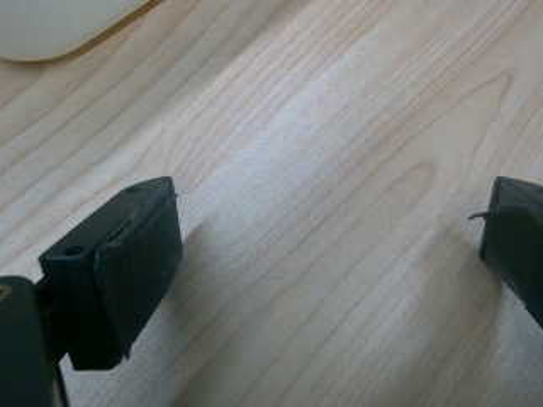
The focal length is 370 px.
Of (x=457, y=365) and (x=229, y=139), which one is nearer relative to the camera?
(x=457, y=365)

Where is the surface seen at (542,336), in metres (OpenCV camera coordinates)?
(0.068, 0.033, 0.086)

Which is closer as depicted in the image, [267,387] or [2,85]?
[267,387]

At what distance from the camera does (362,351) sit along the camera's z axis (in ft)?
0.291

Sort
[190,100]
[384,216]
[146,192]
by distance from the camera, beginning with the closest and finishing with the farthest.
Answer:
[146,192], [384,216], [190,100]

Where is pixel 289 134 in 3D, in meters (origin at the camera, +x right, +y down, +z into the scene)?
(0.006, -0.022, 0.116)

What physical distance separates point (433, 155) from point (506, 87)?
3.9 cm

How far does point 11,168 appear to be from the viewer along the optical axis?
11.9cm

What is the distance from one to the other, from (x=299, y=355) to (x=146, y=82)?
0.101 meters

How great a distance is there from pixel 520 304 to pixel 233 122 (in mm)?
97

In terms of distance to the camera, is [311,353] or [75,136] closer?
[311,353]

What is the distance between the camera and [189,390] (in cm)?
8.9

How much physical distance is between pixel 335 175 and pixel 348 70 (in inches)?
1.64

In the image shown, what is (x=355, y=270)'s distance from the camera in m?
0.097

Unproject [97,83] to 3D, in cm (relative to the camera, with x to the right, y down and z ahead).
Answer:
(-5.9, -4.1, 13.1)

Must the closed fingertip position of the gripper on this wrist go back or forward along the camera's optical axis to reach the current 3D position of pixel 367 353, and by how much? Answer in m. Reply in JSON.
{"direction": "back", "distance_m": 0.022}

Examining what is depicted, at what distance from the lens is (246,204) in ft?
0.354

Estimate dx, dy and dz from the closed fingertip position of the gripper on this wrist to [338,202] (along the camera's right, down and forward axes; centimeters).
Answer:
(0.0, -0.2, -0.5)

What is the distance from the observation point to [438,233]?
0.325 ft

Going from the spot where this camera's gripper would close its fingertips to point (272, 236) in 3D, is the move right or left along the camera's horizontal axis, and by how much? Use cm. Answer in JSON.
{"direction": "left", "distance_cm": 1.9}

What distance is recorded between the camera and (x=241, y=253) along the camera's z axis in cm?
10.2

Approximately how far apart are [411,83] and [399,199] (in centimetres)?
4.4

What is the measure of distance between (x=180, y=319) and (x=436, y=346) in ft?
0.212

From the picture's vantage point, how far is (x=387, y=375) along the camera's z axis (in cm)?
8.6

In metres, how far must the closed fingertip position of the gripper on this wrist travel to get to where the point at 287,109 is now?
0.037

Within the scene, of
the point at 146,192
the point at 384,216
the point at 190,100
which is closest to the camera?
the point at 146,192

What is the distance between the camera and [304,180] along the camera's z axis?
10.9 centimetres
